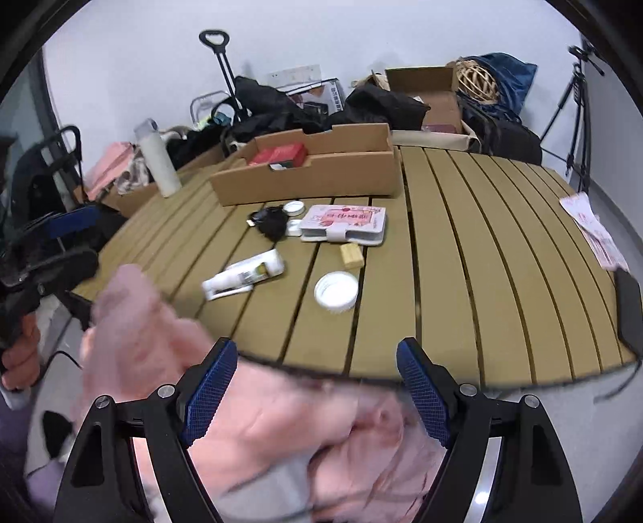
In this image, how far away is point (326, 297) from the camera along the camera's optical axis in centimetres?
23.3

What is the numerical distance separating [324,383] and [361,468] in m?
0.095

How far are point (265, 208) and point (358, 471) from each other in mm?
358

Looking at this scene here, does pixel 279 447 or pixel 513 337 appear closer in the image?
pixel 279 447

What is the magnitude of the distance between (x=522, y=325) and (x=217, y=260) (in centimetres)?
37.8

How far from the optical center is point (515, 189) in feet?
1.143

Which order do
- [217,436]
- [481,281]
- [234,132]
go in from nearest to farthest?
1. [217,436]
2. [481,281]
3. [234,132]

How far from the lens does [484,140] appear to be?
1.526ft

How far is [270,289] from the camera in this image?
26.8cm

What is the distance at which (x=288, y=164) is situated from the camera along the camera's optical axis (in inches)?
17.62

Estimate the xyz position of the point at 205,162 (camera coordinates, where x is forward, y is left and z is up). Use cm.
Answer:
(81.4, 43.5, 38.1)

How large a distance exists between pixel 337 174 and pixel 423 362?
31.4cm

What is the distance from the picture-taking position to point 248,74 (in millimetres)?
899

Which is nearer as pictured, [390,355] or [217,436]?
[217,436]

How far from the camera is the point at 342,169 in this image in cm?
34.5

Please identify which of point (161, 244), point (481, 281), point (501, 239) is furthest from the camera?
point (161, 244)

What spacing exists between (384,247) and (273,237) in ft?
0.468

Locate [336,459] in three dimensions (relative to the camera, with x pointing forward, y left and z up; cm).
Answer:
(17.1, -1.4, -17.6)

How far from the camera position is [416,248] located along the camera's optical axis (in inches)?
11.05

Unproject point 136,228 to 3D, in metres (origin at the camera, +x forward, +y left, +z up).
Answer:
(0.486, 0.458, 0.089)

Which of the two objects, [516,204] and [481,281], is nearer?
[481,281]

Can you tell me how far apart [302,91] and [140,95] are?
1092 millimetres

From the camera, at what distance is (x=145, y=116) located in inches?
41.98
